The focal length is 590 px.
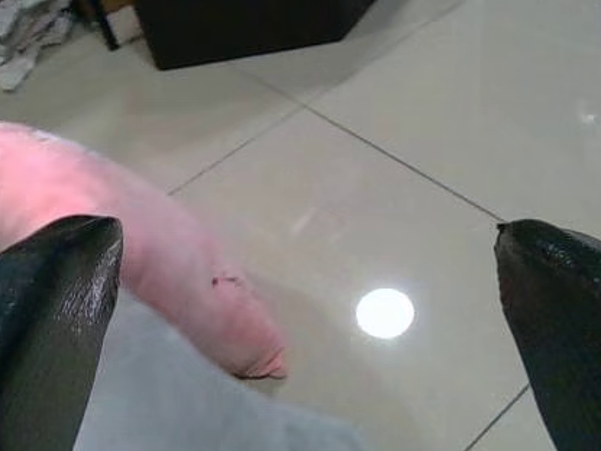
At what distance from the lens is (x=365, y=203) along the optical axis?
836 millimetres

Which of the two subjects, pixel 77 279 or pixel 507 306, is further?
pixel 507 306

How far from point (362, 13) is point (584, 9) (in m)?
0.38

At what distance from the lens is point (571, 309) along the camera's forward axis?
82 mm

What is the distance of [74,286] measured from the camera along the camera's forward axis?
80 millimetres

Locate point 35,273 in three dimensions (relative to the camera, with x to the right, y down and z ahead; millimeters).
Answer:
(-33, 6, 73)

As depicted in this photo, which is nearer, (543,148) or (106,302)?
(106,302)

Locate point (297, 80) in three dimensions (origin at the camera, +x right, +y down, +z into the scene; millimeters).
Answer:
(-5, -255, 1032)

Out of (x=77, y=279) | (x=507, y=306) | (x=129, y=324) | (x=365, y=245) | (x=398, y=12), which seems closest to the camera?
(x=77, y=279)

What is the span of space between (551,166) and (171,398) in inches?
27.36

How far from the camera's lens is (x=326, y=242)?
2.640ft

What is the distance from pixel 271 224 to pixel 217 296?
0.27 metres

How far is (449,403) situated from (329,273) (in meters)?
0.21

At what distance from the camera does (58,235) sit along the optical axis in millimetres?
83

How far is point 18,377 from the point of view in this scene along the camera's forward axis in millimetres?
63

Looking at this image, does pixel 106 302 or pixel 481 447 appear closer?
pixel 106 302

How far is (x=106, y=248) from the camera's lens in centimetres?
9.7

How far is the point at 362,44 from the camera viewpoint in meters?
1.07

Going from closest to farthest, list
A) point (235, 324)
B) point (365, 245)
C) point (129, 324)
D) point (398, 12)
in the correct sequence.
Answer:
point (129, 324)
point (235, 324)
point (365, 245)
point (398, 12)

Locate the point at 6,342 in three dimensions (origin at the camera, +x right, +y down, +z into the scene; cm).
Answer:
(-3.2, 1.3, 6.3)

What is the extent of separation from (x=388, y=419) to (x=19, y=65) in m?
1.07

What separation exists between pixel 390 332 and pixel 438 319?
2.26 inches

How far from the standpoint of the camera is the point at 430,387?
0.66m
